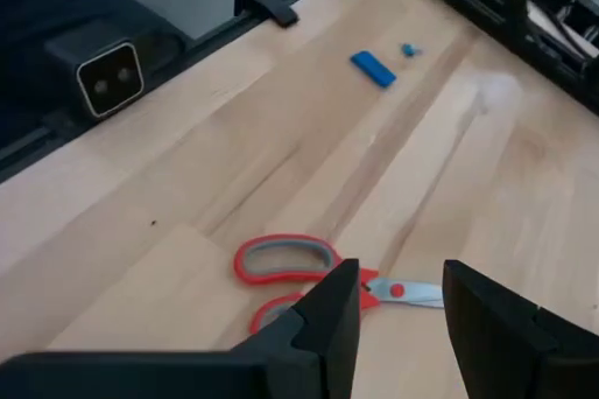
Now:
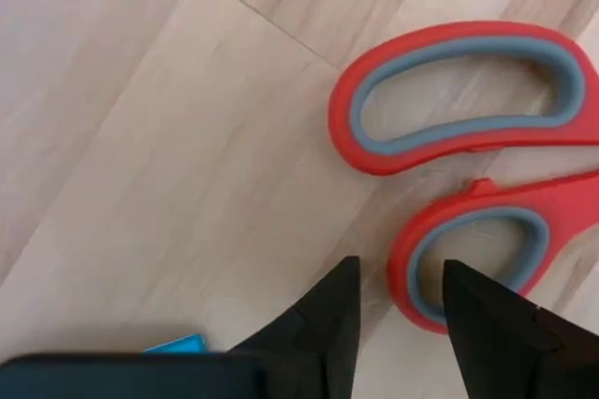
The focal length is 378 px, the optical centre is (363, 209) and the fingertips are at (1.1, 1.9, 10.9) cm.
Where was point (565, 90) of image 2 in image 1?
[327, 261]
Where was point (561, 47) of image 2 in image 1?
[325, 248]
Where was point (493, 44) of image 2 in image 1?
[301, 243]
